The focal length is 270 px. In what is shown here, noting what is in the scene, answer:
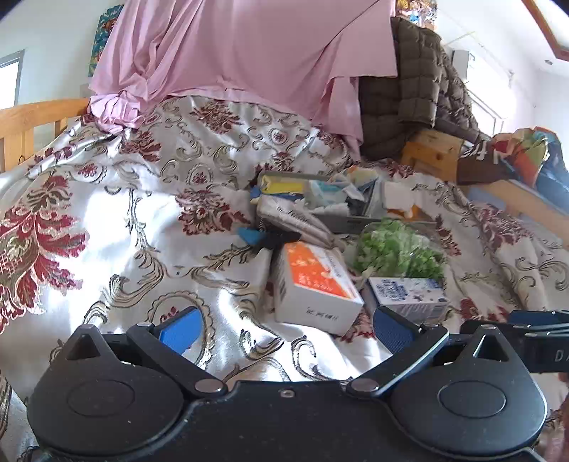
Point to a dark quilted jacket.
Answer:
(416, 85)

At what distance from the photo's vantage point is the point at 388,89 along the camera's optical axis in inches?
32.49

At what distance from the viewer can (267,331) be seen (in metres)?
0.221

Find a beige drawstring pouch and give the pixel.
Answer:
(295, 220)

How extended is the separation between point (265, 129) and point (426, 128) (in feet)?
1.897

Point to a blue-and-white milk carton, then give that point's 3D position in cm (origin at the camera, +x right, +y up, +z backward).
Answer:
(409, 297), at (15.2, -6.5, -30.6)

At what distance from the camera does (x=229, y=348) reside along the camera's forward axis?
19.2 centimetres

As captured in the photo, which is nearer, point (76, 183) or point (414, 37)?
point (76, 183)

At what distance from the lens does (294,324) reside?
9.71 inches

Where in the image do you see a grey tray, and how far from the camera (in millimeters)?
[341,222], 455 millimeters

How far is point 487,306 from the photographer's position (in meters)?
0.331

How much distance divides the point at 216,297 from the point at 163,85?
101.6cm

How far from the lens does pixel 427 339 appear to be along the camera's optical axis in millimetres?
81

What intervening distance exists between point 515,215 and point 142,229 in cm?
78.8

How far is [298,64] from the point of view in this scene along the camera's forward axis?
39.41 inches

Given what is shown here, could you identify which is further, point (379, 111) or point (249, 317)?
point (379, 111)

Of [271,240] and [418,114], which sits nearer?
[271,240]

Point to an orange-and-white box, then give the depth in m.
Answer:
(315,284), 0.251 m

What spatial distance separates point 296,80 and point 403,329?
121.2cm

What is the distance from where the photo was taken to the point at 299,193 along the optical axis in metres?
0.626

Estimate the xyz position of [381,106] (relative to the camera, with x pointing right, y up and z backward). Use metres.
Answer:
(0.354, 0.531, -0.875)

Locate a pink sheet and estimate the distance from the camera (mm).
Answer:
[242, 53], 900 mm

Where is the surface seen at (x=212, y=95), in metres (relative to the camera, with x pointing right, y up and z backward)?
(-0.253, 0.505, -0.764)
